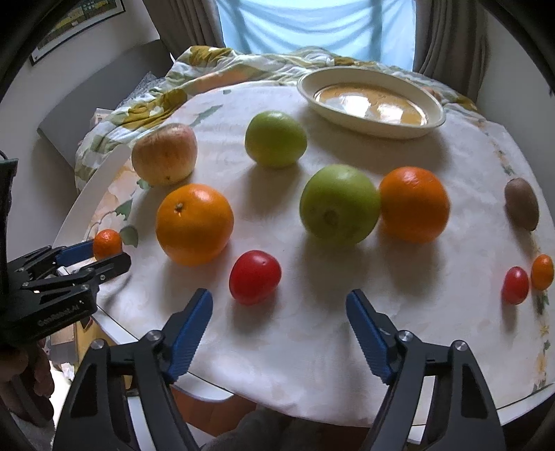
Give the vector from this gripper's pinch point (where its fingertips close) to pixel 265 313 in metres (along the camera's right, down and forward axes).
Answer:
(-0.009, 0.012, 0.002)

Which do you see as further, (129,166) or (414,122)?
(129,166)

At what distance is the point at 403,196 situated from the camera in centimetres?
11.5

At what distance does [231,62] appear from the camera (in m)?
0.677

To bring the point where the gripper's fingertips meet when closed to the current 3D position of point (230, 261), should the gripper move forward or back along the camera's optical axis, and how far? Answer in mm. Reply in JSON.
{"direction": "forward", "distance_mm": 24}

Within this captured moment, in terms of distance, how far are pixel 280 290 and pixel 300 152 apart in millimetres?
113

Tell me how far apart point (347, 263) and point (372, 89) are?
0.969 feet

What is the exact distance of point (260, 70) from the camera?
0.694 meters

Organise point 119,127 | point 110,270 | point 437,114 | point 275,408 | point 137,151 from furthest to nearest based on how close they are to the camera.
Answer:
1. point 119,127
2. point 437,114
3. point 137,151
4. point 110,270
5. point 275,408

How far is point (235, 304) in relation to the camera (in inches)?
5.38

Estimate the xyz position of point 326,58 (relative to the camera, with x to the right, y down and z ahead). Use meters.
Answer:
(0.245, -0.905, 0.773)

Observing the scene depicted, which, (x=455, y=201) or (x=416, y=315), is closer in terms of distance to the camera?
(x=416, y=315)

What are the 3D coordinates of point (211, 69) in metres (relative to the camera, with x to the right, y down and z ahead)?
(-0.316, -0.797, 0.742)

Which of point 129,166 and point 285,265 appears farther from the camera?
point 129,166

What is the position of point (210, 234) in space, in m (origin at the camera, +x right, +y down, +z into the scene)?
(-0.042, -0.002, 0.128)

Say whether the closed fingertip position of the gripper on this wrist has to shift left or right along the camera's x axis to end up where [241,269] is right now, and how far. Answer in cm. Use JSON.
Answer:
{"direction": "left", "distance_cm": 2.3}

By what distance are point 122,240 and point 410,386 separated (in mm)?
252

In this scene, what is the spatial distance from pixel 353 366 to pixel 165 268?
0.515 ft

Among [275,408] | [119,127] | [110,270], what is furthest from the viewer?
[119,127]

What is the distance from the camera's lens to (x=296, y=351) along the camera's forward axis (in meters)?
0.116

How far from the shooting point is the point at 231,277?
127mm

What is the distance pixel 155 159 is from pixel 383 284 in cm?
21.2

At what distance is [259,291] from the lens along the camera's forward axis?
0.121 m

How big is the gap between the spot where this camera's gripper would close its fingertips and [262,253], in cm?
2.9

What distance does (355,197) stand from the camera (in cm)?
11.2

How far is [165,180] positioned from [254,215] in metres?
0.099

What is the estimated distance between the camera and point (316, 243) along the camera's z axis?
15.0cm
